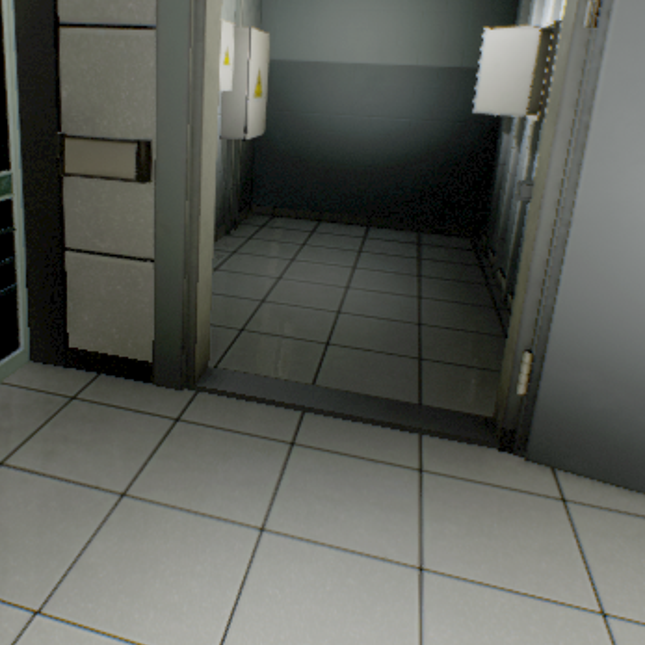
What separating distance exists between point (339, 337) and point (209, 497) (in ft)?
5.09

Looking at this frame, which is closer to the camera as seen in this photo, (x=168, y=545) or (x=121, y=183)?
(x=168, y=545)

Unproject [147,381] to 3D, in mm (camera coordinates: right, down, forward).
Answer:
(-841, 275, 2816)

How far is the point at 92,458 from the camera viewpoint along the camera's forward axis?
226 centimetres

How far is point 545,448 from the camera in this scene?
99.2 inches

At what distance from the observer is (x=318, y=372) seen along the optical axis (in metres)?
3.11

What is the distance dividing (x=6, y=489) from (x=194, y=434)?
73cm

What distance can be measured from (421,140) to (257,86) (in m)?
1.76

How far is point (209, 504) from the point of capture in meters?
2.13

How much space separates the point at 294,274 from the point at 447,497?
8.15 feet

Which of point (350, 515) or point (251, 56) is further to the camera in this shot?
point (251, 56)

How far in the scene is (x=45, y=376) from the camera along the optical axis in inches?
109

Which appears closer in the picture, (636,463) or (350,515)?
(350,515)

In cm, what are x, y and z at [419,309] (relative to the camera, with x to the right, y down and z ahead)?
(61, -11, 408)

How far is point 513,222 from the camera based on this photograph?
4.45 meters

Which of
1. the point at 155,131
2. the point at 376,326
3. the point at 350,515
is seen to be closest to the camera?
the point at 350,515

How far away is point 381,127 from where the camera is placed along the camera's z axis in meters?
5.79

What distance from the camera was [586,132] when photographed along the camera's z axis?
2.13 m

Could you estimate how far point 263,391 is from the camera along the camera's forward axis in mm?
2817

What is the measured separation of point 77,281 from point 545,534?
2.13m

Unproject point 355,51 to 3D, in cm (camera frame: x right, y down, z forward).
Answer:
(32, -264, 555)

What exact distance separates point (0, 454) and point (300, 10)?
492 cm

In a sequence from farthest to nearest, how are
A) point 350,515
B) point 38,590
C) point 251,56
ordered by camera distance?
1. point 251,56
2. point 350,515
3. point 38,590
